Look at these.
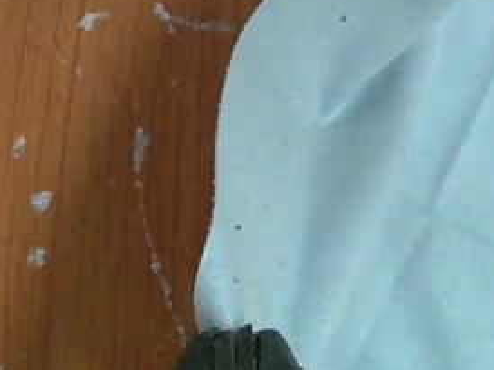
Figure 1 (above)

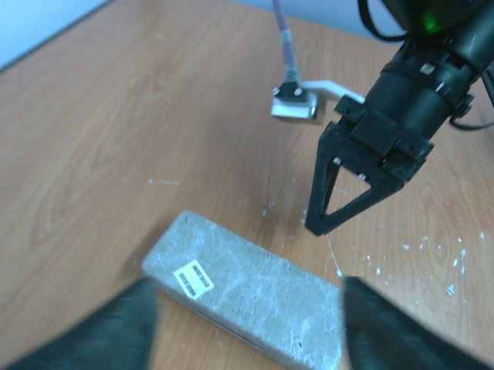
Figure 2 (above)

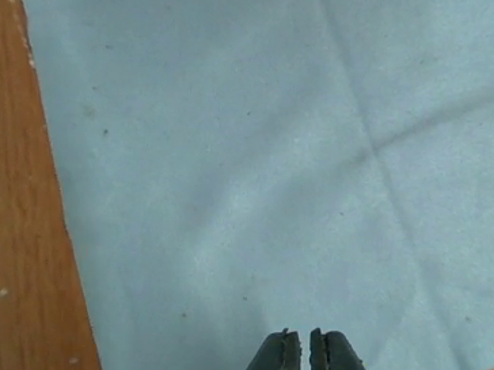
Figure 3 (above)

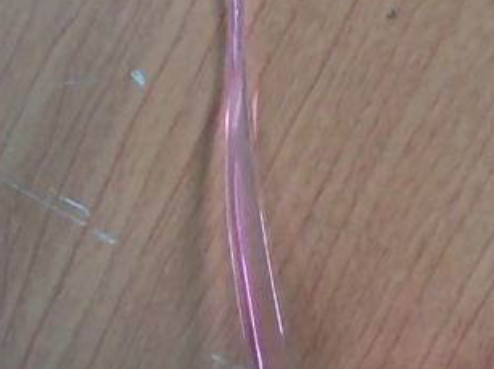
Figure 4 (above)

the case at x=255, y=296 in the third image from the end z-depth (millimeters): 225
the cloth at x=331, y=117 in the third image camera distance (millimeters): 127
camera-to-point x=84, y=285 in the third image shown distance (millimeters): 124
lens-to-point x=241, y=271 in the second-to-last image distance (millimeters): 122
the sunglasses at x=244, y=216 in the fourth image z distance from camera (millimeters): 152
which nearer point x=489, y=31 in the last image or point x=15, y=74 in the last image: point x=489, y=31 in the last image
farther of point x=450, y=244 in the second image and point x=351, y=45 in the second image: point x=351, y=45 in the second image
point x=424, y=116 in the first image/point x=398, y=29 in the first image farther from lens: point x=424, y=116 in the first image
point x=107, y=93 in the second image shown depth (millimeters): 395
